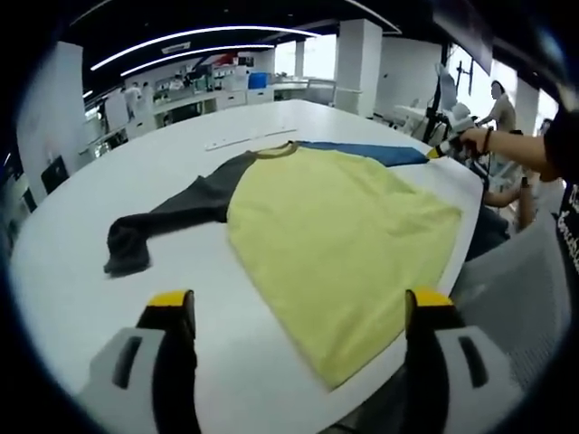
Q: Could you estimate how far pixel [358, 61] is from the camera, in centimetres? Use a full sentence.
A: Measured from the camera, pixel [358, 61] is 310.0 cm away.
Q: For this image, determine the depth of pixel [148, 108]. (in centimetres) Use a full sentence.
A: Pixel [148, 108] sits 143.6 cm from the camera.
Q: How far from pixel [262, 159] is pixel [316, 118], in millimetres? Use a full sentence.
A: In the real scene, pixel [316, 118] and pixel [262, 159] are separated by 448 mm, point to point.
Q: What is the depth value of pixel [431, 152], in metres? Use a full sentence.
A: In this image, the depth of pixel [431, 152] is roughly 0.430 m.
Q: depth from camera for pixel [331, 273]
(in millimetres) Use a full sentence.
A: From the lens, pixel [331, 273] is about 204 mm away.
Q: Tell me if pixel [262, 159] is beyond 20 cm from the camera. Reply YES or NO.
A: YES
